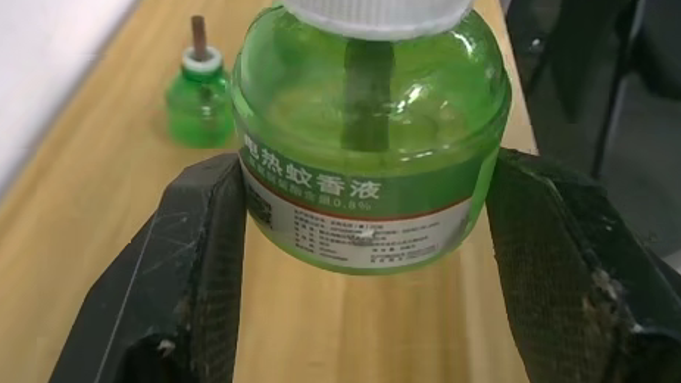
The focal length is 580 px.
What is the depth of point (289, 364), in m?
0.25
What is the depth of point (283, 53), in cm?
7.5
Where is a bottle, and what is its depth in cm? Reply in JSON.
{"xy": [372, 95], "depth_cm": 7.1}
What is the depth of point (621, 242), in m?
0.07
